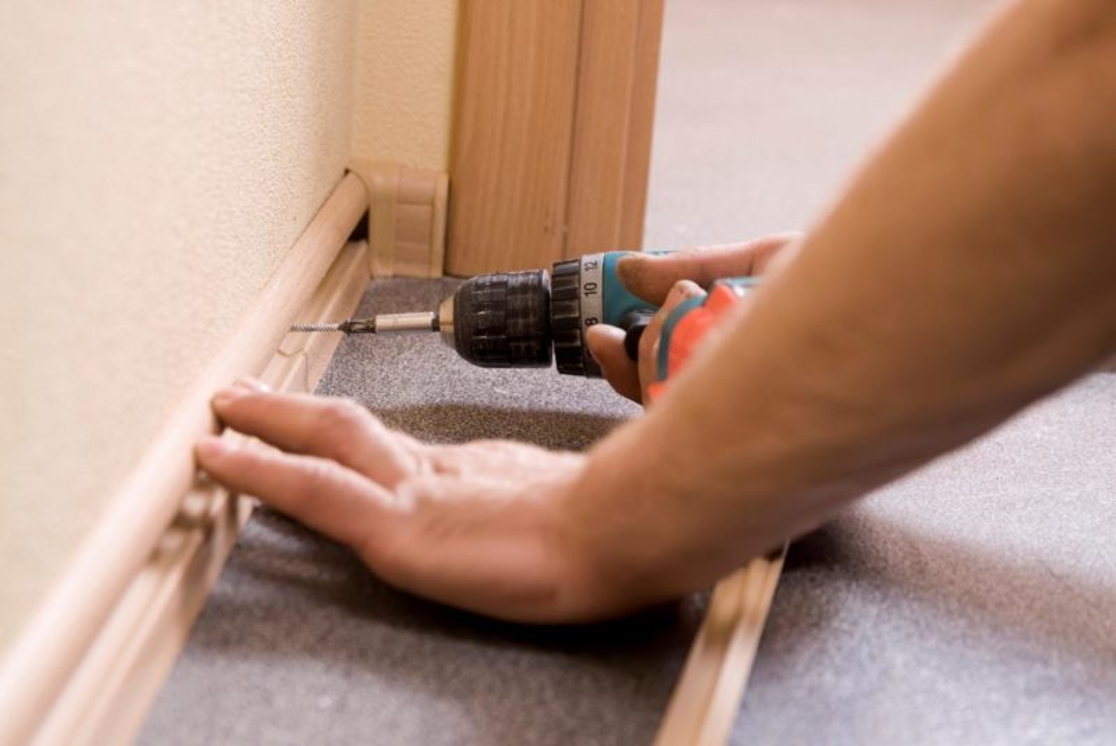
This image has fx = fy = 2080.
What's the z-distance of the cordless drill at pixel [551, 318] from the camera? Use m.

1.053 meters from the camera.

